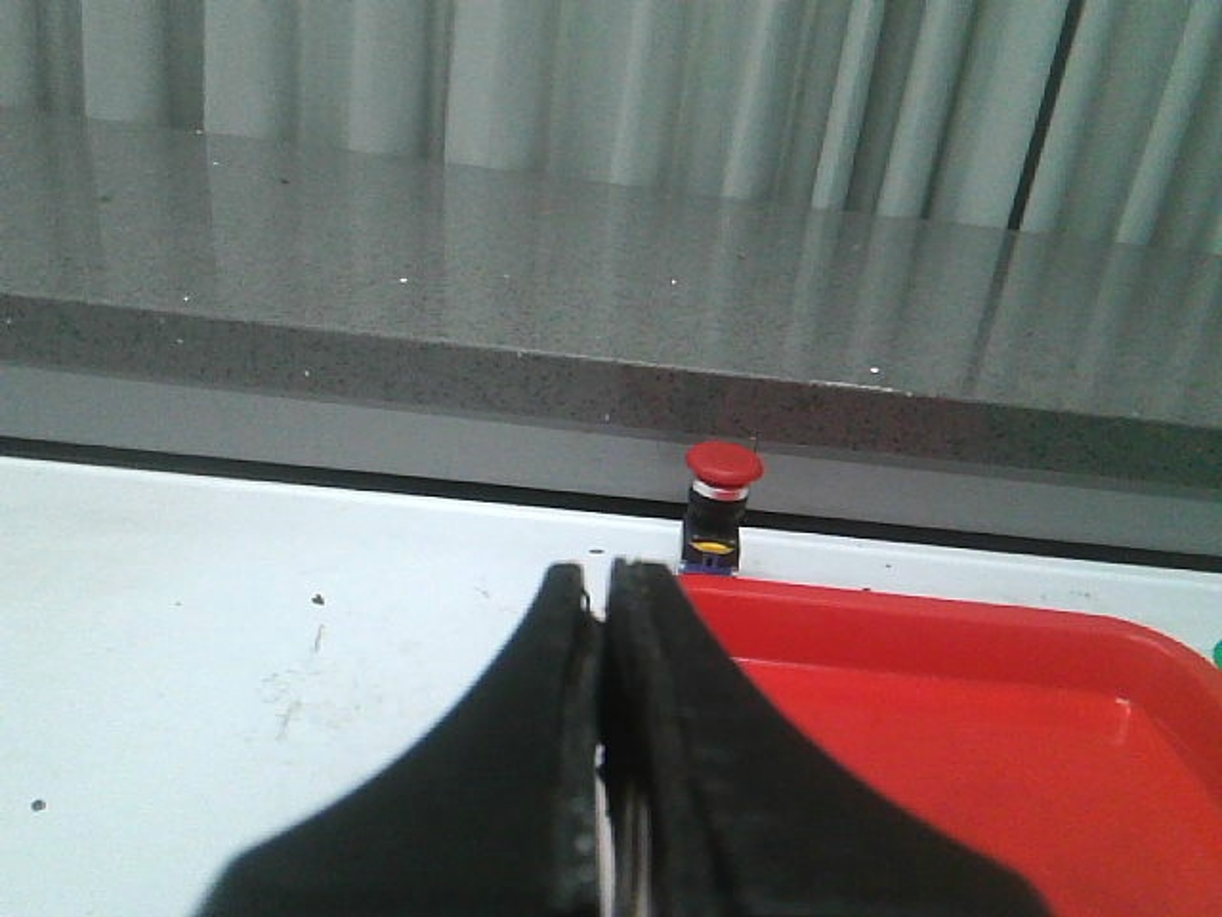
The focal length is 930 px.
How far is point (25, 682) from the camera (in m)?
0.372
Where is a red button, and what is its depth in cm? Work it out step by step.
Location: (718, 463)
Opposite edges: (688, 461), (762, 467)
Size in the image = √((762 - 688)² + (467 - 461)²) = 74 px
Physical size ≈ 3.6 cm
Distance from the camera = focal length · physical size / size in the image = 930 · 3.6 / 74 = 45.2 cm
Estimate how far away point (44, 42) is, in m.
1.064
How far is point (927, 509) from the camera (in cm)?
56.6
